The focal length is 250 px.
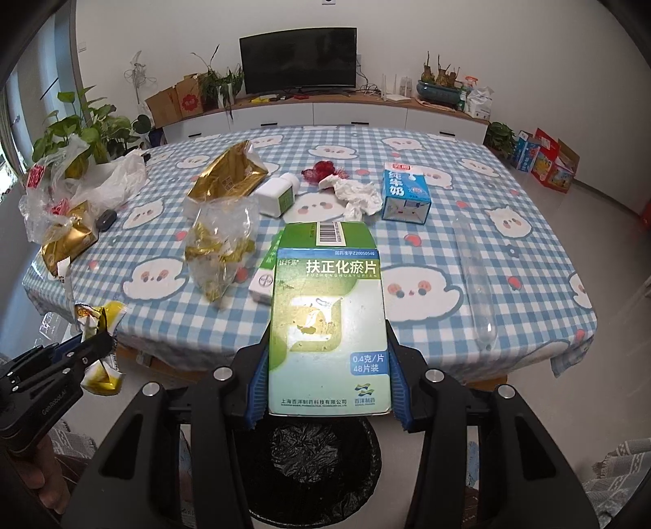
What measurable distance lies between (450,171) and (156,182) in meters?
0.664

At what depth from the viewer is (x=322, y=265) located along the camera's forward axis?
0.113 metres

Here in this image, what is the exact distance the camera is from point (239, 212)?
0.885 feet

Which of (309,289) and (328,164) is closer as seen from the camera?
(309,289)

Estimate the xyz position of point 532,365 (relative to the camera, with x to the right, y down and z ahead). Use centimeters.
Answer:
(68.8, 34.6, 60.4)

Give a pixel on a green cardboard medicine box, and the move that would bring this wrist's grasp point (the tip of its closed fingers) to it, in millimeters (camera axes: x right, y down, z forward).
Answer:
(328, 318), offset (-3, -15, -29)

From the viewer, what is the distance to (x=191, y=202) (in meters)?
0.311

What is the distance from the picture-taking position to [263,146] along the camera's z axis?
53.4 centimetres

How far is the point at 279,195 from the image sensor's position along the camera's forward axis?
330mm

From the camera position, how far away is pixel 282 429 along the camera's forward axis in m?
0.538

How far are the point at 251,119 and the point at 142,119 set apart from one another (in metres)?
0.818

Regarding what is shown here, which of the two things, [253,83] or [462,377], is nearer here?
[462,377]

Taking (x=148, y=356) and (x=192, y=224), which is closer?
(x=192, y=224)

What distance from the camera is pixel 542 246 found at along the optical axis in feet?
1.056

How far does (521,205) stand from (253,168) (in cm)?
53.2

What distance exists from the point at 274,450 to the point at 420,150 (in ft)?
2.690

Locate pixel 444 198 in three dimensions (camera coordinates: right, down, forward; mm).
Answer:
(194, -114, 391)

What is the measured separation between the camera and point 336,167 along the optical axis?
45.3 cm

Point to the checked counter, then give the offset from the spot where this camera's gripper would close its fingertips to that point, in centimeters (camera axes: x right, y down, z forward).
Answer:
(448, 261), offset (15.0, -4.2, 17.3)

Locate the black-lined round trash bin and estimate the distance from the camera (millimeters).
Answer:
(313,476), 455 millimeters
